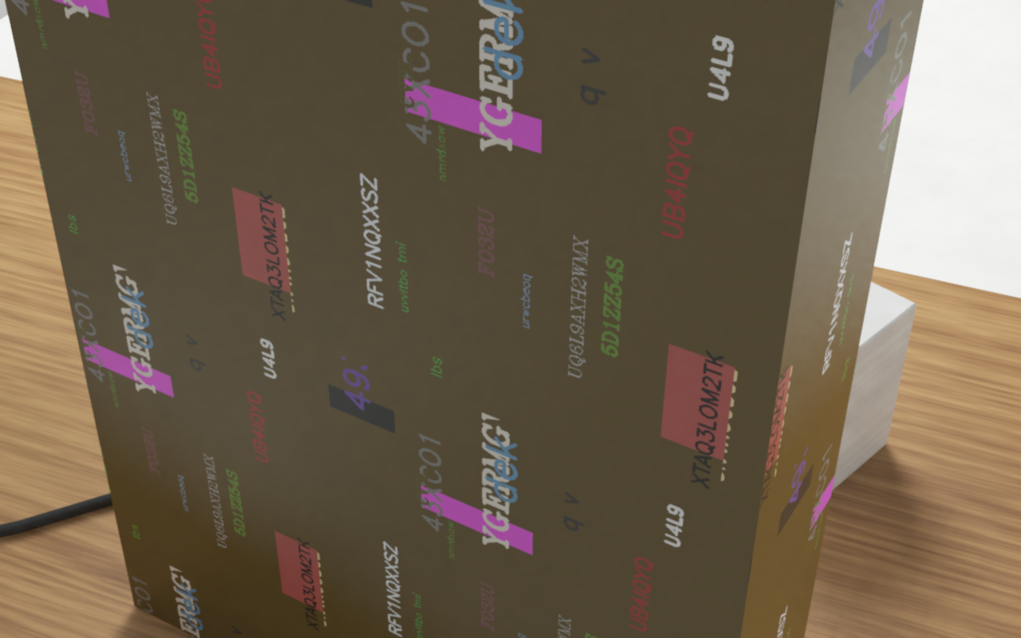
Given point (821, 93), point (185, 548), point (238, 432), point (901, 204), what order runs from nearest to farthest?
1. point (821, 93)
2. point (238, 432)
3. point (185, 548)
4. point (901, 204)

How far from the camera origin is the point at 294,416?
0.40m

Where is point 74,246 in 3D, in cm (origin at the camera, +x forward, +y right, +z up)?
(41.5, -12.0, 2.0)

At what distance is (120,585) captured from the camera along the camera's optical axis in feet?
1.70

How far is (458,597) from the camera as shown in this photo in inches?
16.08

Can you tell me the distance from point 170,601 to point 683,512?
0.718 ft

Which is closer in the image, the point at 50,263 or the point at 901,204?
the point at 50,263

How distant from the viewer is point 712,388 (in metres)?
0.32

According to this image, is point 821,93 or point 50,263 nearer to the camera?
point 821,93

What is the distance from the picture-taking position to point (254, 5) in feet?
1.08

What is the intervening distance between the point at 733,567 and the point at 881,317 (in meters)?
0.21

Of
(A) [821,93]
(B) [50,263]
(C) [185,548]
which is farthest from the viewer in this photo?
(B) [50,263]

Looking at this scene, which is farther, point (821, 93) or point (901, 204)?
point (901, 204)

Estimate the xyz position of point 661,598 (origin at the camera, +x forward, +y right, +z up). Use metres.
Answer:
(0.364, 0.037, -0.068)

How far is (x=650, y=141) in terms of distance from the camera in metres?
0.29

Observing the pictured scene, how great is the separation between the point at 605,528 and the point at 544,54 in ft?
0.40

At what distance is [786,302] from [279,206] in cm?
13.0

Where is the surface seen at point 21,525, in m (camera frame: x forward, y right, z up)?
(0.535, -0.174, -0.073)

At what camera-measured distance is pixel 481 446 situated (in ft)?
1.21

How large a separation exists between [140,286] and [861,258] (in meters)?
0.19

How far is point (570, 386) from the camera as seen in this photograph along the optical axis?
342 mm

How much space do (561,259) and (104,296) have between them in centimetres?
15.9

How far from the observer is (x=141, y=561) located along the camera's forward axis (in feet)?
1.61
